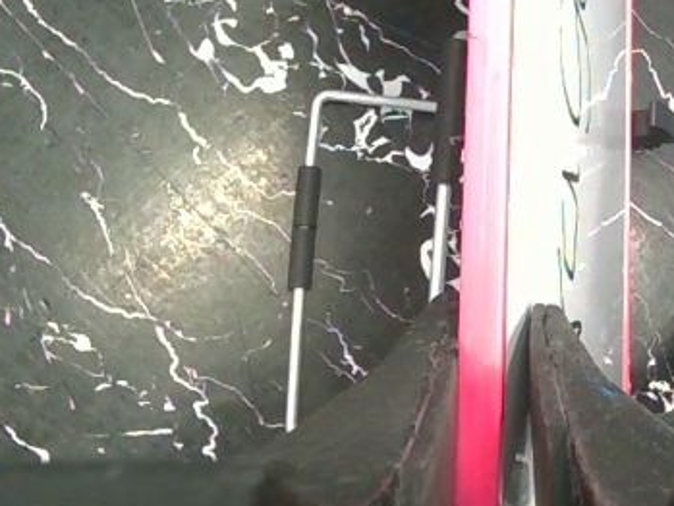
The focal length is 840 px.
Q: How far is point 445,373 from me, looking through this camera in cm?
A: 10.7cm
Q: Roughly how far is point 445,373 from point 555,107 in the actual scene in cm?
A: 7.3cm
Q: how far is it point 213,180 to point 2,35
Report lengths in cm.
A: 10.0cm
